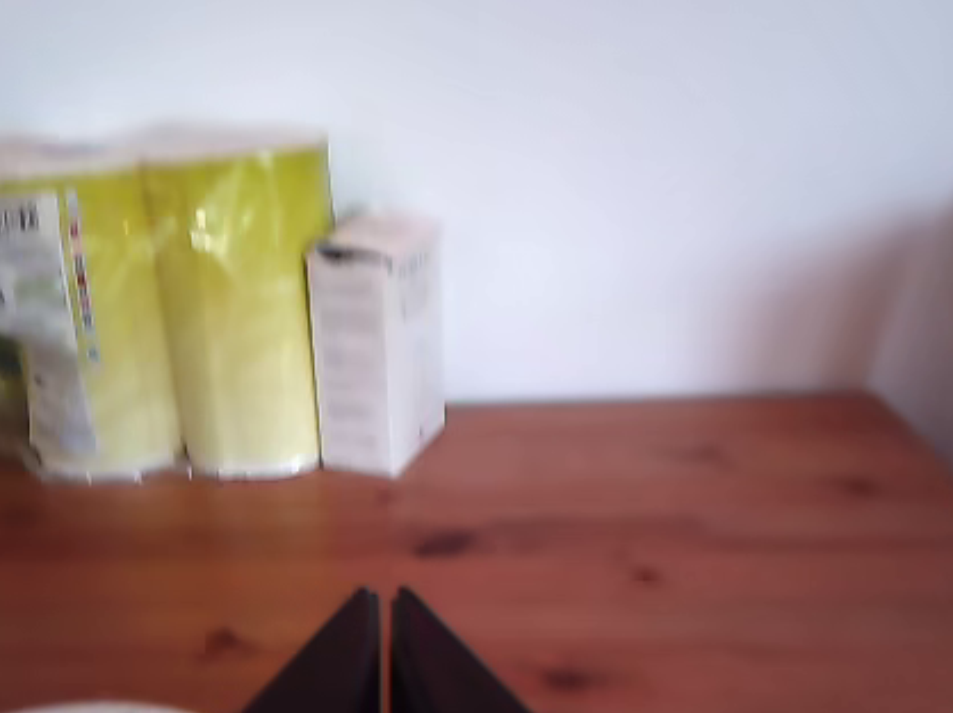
How long is the box near (375,272), measured along its longest visible side? Measure in mm. No need to be exact. Say it as you would aloud. One hundred sixty-eight millimetres.
